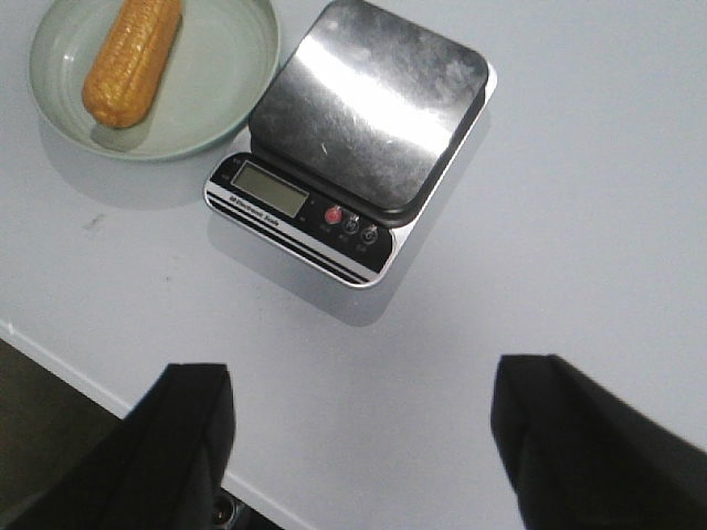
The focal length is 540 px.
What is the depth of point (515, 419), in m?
0.099
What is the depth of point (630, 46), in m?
0.446
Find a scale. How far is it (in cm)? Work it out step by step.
Position in the image: (337, 162)
Edge pixels: (284, 249), (415, 24)
Size in the image = √((415 - 284)² + (249 - 24)²) = 260 px
True size ≈ 19.7 cm
Depth = focal length × true size / size in the image = 540 × 19.7 / 260 = 40.9 cm
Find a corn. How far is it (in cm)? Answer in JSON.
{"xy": [122, 83], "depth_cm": 39.3}
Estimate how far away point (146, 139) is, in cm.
42.0
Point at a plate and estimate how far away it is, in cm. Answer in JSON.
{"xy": [222, 65], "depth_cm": 44.1}
